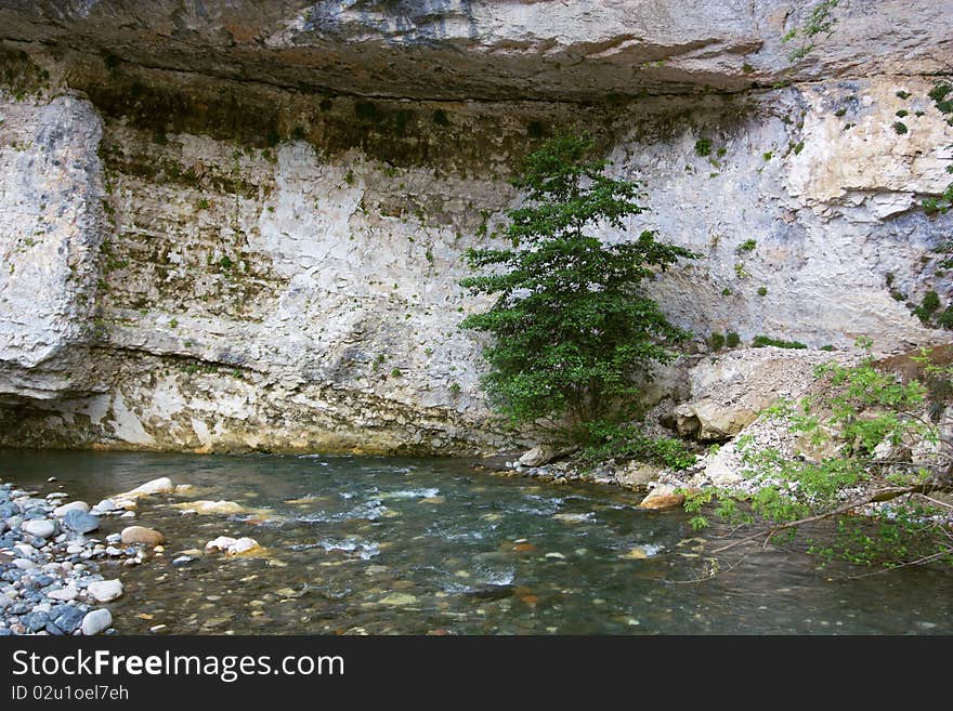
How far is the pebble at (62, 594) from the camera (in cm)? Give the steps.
Opposite edges: (47, 597), (78, 592)
Actual size: about 24.0 cm
Apparent size = sqrt((78 - 47)^2 + (597 - 592)^2) = 31 px
Focal length: about 630 px
Distance = focal length * actual size / apparent size = 630 * 24.0 / 31 = 487.7 cm
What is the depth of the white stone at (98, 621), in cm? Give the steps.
Opposite edges: (81, 621), (112, 621)
Actual size: about 21.7 cm
Apparent size = 112 - 81 = 31 px
Distance = focal length * actual size / apparent size = 630 * 21.7 / 31 = 441.0 cm
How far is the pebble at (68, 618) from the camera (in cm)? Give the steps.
Opposite edges: (76, 605), (62, 634)
Actual size: about 21.9 cm
Apparent size = sqrt((76 - 62)^2 + (634 - 605)^2) = 32 px
Distance = focal length * actual size / apparent size = 630 * 21.9 / 32 = 431.2 cm
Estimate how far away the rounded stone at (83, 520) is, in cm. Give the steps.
Opposite edges: (61, 519), (100, 525)
Actual size: about 40.4 cm
Apparent size = sqrt((100 - 61)^2 + (525 - 519)^2) = 39 px
Distance = focal length * actual size / apparent size = 630 * 40.4 / 39 = 652.6 cm
